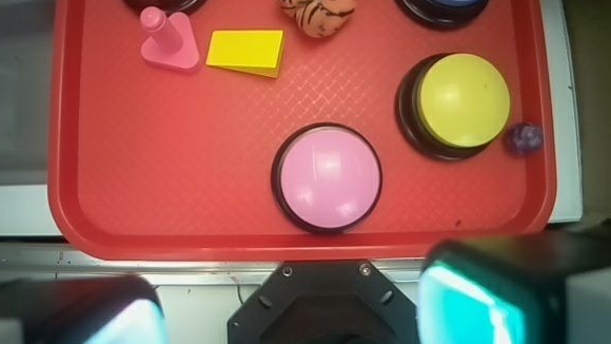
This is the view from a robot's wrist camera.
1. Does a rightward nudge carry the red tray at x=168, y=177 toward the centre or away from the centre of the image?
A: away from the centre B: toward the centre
B
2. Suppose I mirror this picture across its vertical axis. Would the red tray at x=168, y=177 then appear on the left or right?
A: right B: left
A
